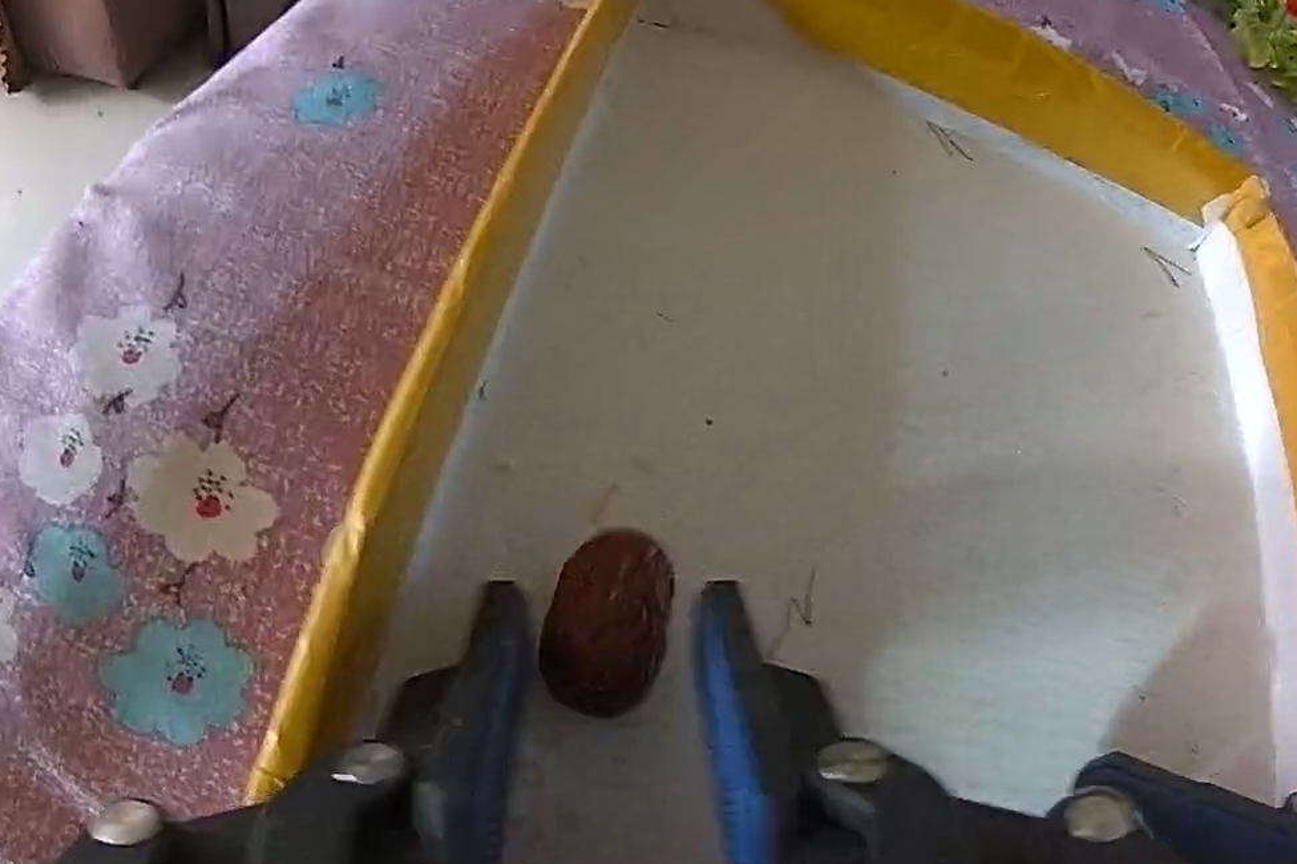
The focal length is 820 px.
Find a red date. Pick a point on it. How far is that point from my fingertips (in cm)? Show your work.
Where the fingertips would meet: pixel (612, 607), depth: about 13.1 cm
Red date: pixel (606, 624), depth: about 12.7 cm
Forward = object depth - fingertip depth = 12.7 - 13.1 = -0.4 cm
Right of the fingertips: about -0.1 cm
Down from the fingertips: about 0.2 cm
Distance = sqrt(forward^2 + right^2 + down^2) = sqrt((-0.4)^2 + (-0.1)^2 + 0.2^2) = 0.5 cm
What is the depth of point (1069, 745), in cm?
14.4
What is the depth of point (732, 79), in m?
0.223
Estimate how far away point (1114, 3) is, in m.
0.360
